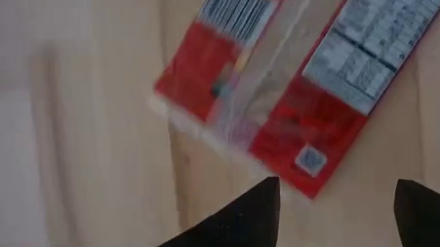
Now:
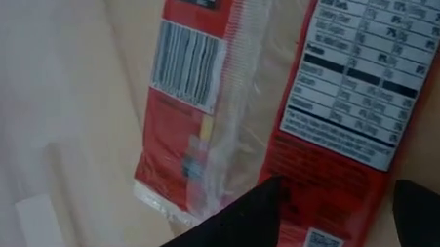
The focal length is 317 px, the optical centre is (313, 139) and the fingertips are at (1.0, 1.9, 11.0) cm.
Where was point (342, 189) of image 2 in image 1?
[335, 122]
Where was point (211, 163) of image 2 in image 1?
[240, 87]
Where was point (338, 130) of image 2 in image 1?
[342, 82]
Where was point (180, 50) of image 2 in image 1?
out of view
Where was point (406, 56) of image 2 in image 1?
[396, 45]
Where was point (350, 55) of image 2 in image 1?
[363, 36]
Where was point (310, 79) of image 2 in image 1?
[332, 44]
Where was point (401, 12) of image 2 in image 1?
[399, 18]
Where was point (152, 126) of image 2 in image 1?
[190, 49]
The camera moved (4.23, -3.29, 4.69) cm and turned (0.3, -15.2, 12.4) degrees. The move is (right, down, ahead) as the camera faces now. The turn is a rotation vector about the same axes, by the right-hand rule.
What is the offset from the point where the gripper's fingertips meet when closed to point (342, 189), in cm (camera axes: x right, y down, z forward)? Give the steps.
In image 1: (335, 122)
Lens distortion: small
With the camera's turn undone = (335, 122) rotated by (-0.3, 15.2, -12.4) degrees = (418, 109)
Disparity in y = 109 - 189 = -80 px
Pixels from centre = 109 - 139 = -30 px
Depth = (focal length * move down - pixels from centre * move ahead) / disparity = (317 * (-3.29) - (-30) * 4.69) / (-80) = (-1042.93 - (-140.7)) / (-80) = -902.23 / (-80) = 11.3 cm
Right of the camera = (x - centre x) * depth / focal length = (342 - 313) * 11.3 / 317 = 1.0 cm
Down from the camera = (y - centre y) * depth / focal length = (189 - 139) * 11.3 / 317 = 1.8 cm
Offset = (right, down, depth) - fingertips = (1.0, 1.8, 11.3) - (1.0, 1.9, 11.0) = (0.0, -0.1, 0.3) cm
Would closing now pinch that exact spot? yes
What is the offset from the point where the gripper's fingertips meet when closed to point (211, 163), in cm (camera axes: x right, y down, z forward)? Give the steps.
In image 1: (240, 87)
Lens distortion: small
With the camera's turn undone = (240, 87) rotated by (-0.3, 15.2, -12.4) degrees = (316, 98)
Disparity in x = 316 - 211 = 105 px
Pixels from centre = 316 - 313 = 3 px
Depth = (focal length * move right - pixels from centre * move ahead) / disparity = (317 * 4.23 - 3 * 4.69) / 105 = (1340.91 - 14.07) / 105 = 1326.84 / 105 = 12.6 cm
Right of the camera = (x - centre x) * depth / focal length = (211 - 313) * 12.6 / 317 = -4.1 cm
Down from the camera = (y - centre y) * depth / focal length = (163 - 139) * 12.6 / 317 = 1.0 cm
Offset = (right, down, depth) - fingertips = (-4.1, 1.0, 12.6) - (1.0, 1.9, 11.0) = (-5.1, -0.9, 1.6) cm
Would closing now pinch that exact spot? no
